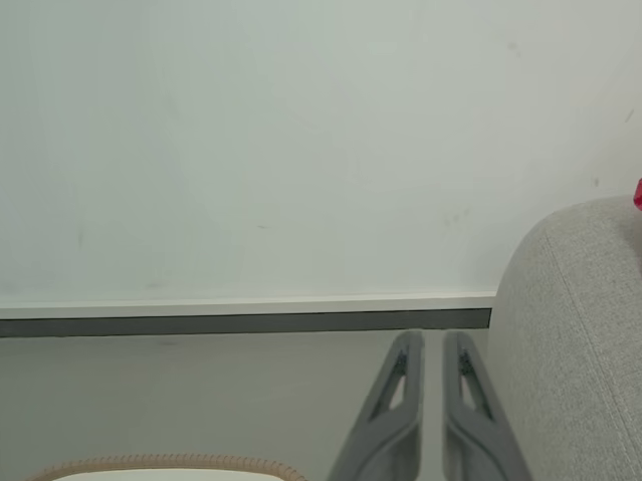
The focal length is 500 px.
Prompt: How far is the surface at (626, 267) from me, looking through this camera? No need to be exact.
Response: Around 30 cm.

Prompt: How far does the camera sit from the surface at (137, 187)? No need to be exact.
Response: Around 79 cm.

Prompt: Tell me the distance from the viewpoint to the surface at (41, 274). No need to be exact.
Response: Around 91 cm.

